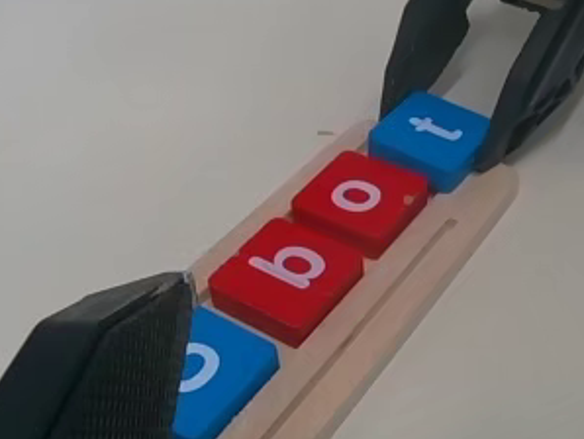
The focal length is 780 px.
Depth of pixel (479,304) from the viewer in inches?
8.2 in

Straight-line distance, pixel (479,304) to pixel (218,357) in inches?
2.9 in

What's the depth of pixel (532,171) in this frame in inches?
9.6 in

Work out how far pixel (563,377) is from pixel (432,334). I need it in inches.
1.4 in

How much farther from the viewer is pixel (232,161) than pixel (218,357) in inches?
3.3 in

